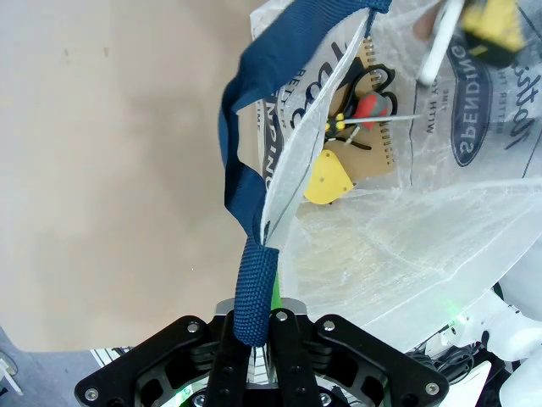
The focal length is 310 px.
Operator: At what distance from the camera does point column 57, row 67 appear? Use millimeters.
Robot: 285 millimeters
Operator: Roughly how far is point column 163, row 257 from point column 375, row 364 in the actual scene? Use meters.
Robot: 0.342 meters
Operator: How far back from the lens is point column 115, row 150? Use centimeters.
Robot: 33.1 centimeters
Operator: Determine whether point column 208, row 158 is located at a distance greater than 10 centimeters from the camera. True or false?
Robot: true
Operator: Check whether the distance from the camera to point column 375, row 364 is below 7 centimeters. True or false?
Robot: false
